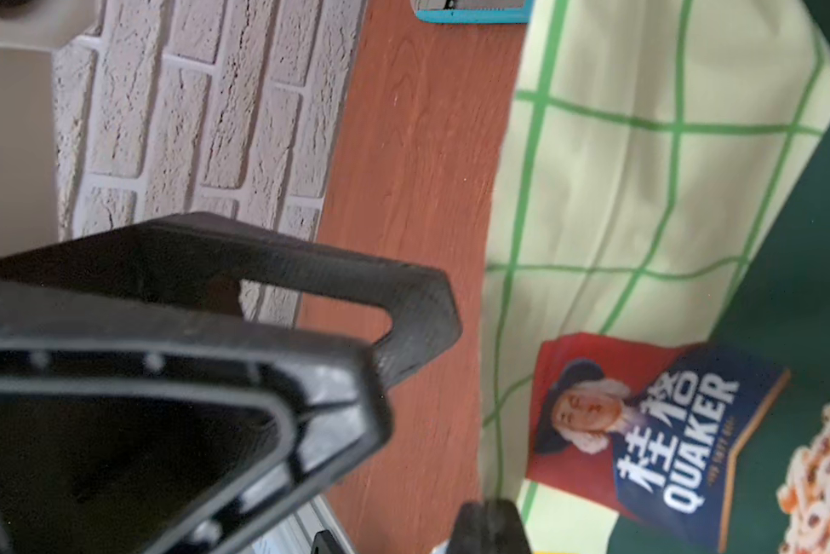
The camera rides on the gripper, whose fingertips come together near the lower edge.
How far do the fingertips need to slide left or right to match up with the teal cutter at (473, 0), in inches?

0.7 in left

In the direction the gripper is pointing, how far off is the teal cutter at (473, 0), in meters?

approximately 0.381 m

